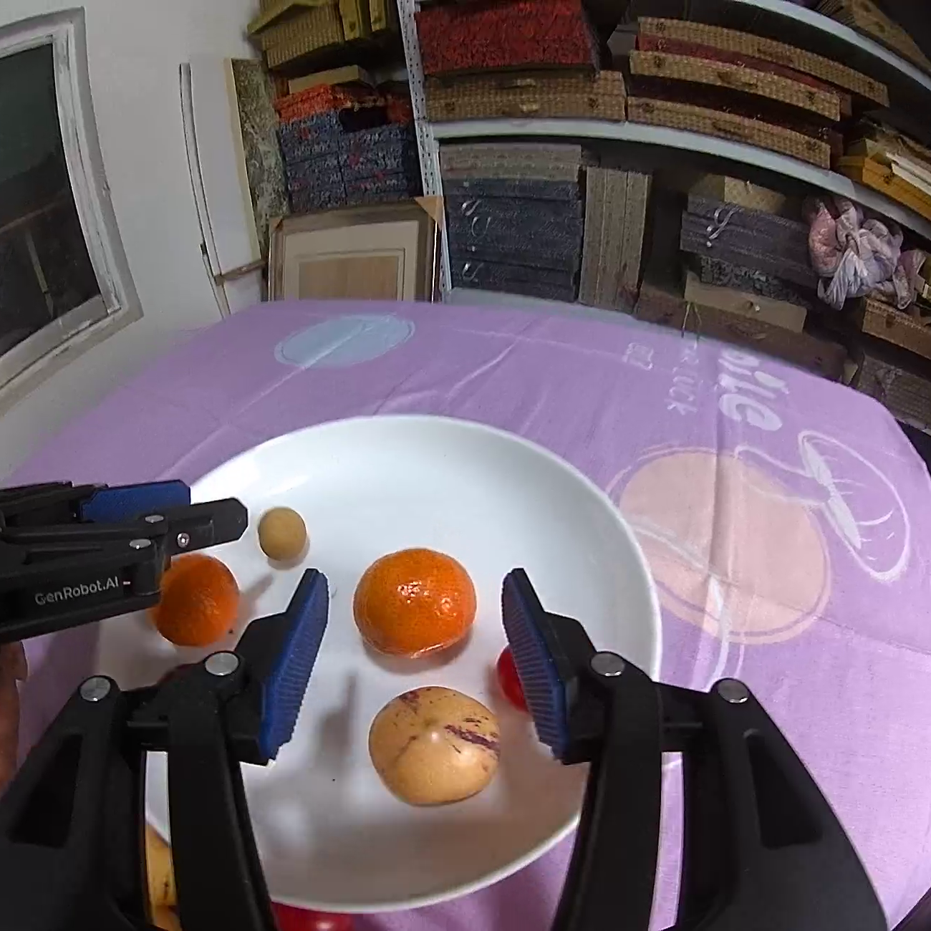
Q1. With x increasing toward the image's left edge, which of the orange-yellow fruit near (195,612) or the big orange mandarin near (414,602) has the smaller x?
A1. the big orange mandarin

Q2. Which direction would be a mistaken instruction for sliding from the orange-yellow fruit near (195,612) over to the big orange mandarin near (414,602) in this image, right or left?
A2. left

